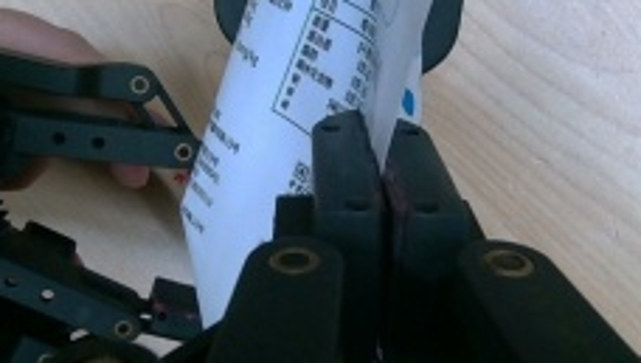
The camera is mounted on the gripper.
Which object has the greater depth, point x=288, y=240 or point x=271, y=144?
Answer: Point x=271, y=144 is deeper.
point x=316, y=271 or point x=439, y=7 nearer to camera
Answer: Should be point x=316, y=271.
Point x=529, y=330 vs point x=597, y=43: is the first one farther from the camera? True or false?
Answer: false
